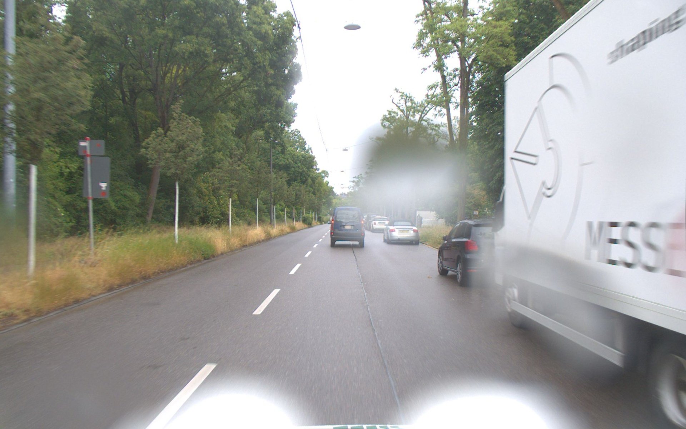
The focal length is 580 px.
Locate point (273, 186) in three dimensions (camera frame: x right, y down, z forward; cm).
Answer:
(-593, -186, 4536)

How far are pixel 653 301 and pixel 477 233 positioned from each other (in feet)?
28.0

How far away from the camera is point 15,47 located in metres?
8.88

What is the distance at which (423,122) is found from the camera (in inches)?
2008

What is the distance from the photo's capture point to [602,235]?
16.1ft

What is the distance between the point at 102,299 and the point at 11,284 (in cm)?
150

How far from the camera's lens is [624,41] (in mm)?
4563

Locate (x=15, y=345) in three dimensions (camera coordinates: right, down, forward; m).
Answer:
(-4.15, 1.60, 7.19)

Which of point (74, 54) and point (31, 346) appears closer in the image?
point (31, 346)

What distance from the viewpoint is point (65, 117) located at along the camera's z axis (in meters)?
10.3

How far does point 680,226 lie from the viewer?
381 centimetres

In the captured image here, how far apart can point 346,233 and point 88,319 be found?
17913 millimetres

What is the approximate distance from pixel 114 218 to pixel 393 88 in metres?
28.9

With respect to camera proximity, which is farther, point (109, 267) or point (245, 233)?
point (245, 233)

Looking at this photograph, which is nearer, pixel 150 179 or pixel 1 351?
pixel 1 351

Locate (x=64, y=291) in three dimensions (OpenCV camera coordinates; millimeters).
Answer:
(-4956, 1345, 10060)

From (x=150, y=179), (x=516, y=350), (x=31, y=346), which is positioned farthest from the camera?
(x=150, y=179)

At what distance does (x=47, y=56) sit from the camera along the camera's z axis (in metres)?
9.55

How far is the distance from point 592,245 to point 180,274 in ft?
40.0

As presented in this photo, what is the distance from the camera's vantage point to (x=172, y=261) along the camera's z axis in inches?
626

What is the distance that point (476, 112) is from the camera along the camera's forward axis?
106 feet

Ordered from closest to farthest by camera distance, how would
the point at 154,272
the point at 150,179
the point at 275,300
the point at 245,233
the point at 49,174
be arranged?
the point at 275,300 → the point at 154,272 → the point at 49,174 → the point at 245,233 → the point at 150,179

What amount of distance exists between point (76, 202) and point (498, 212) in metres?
24.9
